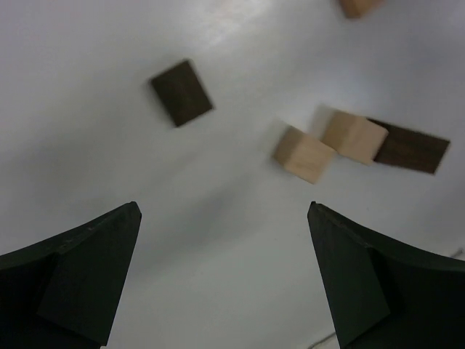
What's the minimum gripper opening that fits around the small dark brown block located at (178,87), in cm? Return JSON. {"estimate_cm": 2.7}
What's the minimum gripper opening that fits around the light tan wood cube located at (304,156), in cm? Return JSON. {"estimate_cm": 2.9}
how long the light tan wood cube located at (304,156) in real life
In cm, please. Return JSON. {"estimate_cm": 4.0}
